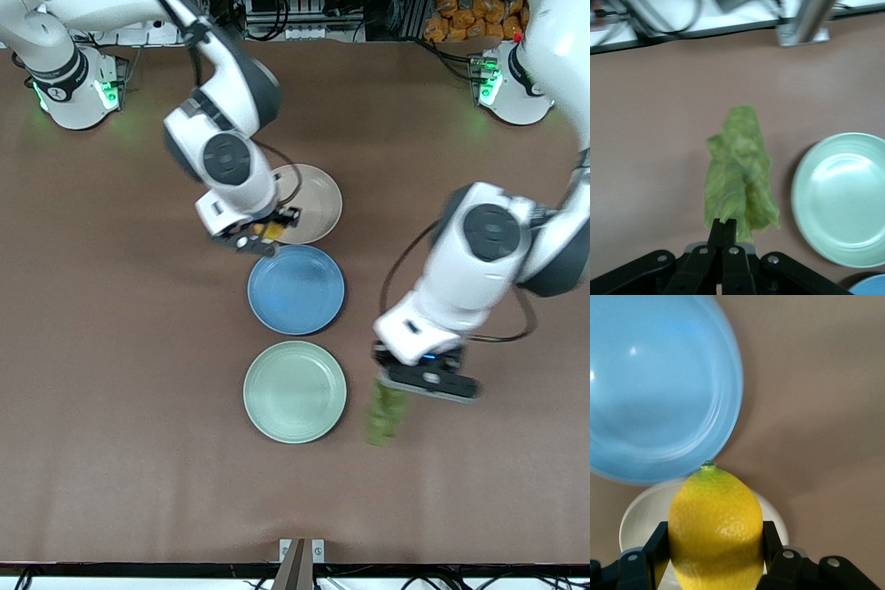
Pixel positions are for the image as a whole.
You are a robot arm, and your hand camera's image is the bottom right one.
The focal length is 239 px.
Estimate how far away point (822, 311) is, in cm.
20.4
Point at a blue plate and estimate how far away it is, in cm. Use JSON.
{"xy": [634, 387], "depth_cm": 22.5}
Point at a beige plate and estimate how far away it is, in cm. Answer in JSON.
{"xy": [639, 519], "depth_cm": 27.6}
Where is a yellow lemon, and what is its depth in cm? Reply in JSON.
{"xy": [716, 528], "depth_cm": 12.0}
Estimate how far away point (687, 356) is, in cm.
21.1
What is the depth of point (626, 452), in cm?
24.8
